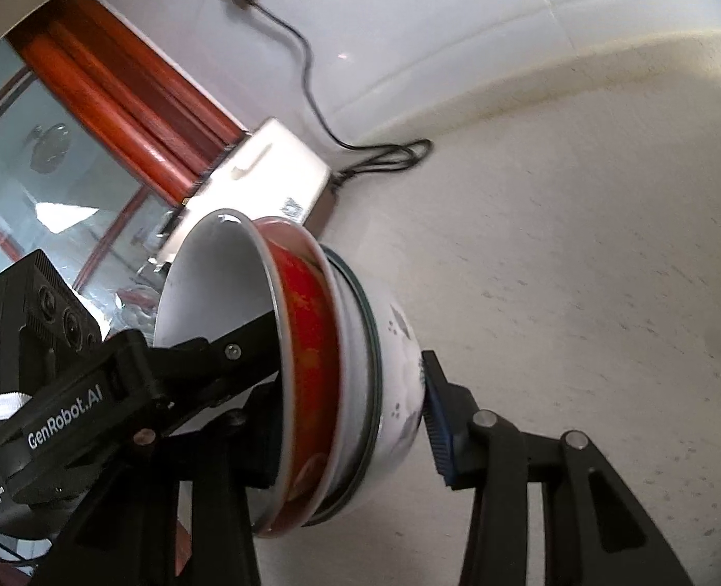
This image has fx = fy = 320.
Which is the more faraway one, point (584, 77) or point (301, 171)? Point (301, 171).
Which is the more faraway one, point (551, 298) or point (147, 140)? Point (147, 140).
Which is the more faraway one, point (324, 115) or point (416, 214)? Point (324, 115).
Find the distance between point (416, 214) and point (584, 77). The distance is about 23.6 cm.
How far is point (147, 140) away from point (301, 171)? 37.7 cm
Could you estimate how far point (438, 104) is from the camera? The camera is 32.9 cm from point (438, 104).
